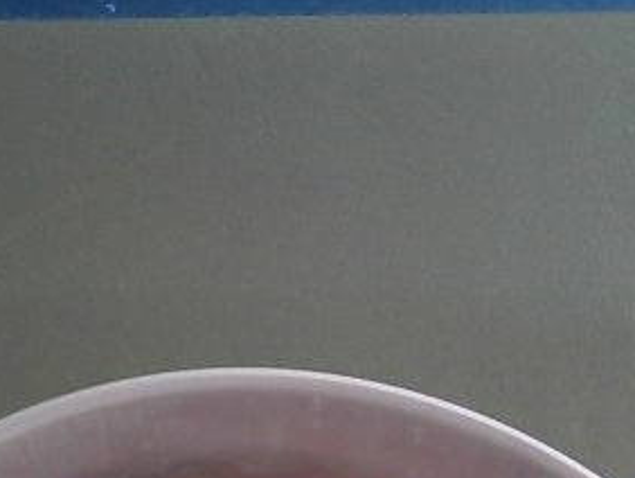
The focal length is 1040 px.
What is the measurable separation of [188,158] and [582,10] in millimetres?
112

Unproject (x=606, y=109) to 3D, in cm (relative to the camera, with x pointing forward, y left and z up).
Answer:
(29.3, -7.5, 3.3)

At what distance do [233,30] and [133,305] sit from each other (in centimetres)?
8.0

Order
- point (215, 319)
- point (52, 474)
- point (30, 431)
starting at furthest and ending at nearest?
point (215, 319) > point (52, 474) > point (30, 431)

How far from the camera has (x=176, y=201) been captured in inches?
11.05

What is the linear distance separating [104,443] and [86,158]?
0.373ft

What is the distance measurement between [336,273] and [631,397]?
3.21 inches

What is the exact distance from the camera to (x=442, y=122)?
29.0 centimetres

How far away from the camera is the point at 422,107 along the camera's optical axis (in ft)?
0.952

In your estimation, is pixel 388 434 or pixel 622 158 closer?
pixel 388 434

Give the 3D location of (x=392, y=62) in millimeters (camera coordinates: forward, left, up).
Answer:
(292, -20, 47)

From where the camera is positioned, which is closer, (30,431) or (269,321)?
(30,431)

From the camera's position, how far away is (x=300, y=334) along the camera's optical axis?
276 mm

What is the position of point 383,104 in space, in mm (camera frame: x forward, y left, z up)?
(290, -17, 35)

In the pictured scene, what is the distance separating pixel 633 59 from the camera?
296 mm

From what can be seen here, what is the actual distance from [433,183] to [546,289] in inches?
1.58

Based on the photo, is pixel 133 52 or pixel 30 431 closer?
pixel 30 431

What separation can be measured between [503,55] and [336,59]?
0.145 feet

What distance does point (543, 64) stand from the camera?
11.60 inches

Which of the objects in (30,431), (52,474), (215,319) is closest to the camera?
(30,431)

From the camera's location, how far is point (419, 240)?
0.283m

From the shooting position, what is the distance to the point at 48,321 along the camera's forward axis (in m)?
0.272

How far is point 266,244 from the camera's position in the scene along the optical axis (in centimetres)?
28.0
